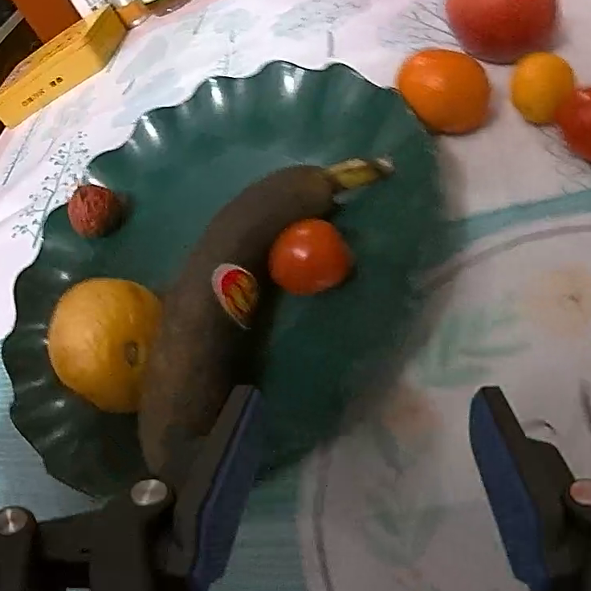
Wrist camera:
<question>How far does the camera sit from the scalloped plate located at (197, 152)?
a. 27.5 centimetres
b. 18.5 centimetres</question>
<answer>a. 27.5 centimetres</answer>
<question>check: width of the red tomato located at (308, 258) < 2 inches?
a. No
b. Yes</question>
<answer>b. Yes</answer>
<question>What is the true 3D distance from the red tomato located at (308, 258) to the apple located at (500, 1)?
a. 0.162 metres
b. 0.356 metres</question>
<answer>a. 0.162 metres</answer>
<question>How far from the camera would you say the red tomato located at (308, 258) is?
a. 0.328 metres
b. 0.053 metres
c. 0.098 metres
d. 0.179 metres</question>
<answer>d. 0.179 metres</answer>
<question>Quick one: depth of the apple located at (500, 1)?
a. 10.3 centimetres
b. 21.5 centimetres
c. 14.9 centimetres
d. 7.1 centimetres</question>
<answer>b. 21.5 centimetres</answer>
